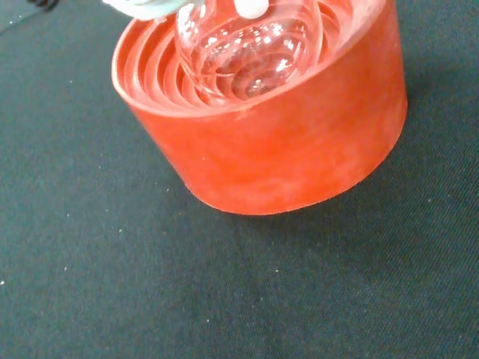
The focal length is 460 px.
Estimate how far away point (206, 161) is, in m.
0.143
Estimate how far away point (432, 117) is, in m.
0.162
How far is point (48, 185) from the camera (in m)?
0.214
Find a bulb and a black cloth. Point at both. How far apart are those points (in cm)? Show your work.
Bulb: at (242, 48), depth ≈ 15.4 cm
Black cloth: at (120, 267), depth ≈ 16.9 cm
Difference in the image plane ≈ 8.9 cm
Depth difference = 16.9 − 15.4 = 1.5 cm
Total distance = √(difference in the image plane² + depth difference²) = √(8.9² + 1.5²) = 9.0 cm
